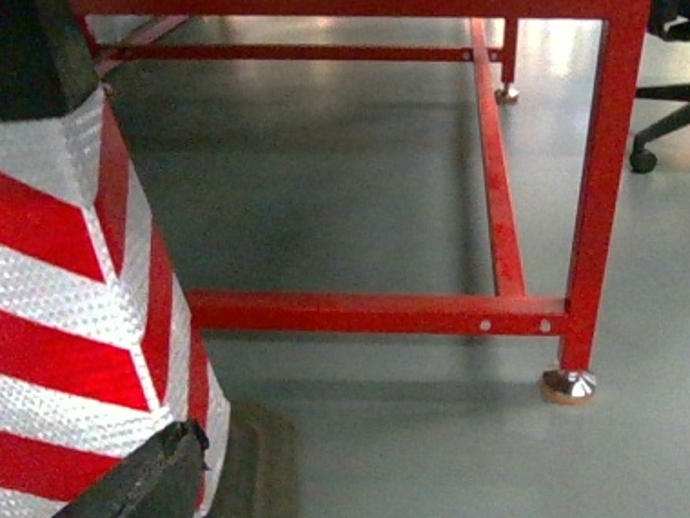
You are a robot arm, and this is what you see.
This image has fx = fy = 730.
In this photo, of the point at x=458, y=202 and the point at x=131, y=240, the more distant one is the point at x=458, y=202.
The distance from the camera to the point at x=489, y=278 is 130.2 centimetres.
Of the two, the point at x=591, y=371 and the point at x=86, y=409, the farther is the point at x=591, y=371.
